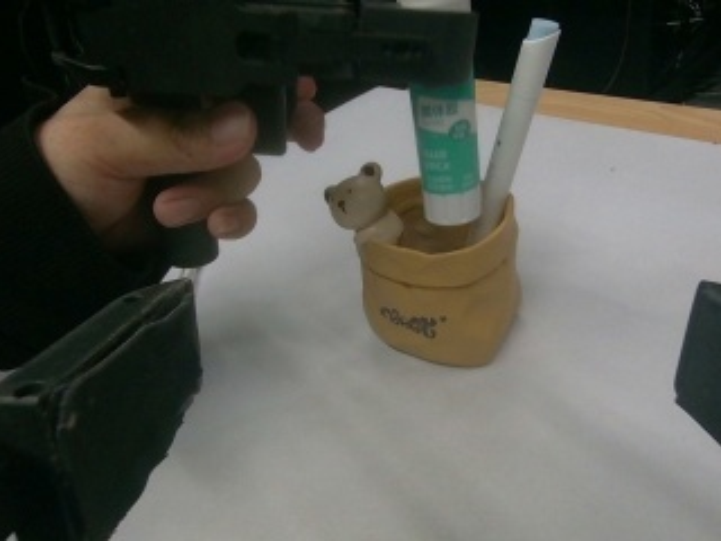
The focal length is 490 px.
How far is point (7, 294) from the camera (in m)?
0.185
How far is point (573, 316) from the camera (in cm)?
26.4
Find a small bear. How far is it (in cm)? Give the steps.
Location: (361, 204)
Opposite edges: (349, 176), (373, 236)
Apparent size = sqrt((373 - 349)^2 + (236 - 176)^2) = 65 px
Real size ≈ 2.9 cm
Distance from the camera = focal length * real size / apparent size = 490 * 2.9 / 65 = 21.9 cm
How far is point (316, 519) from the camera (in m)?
0.209
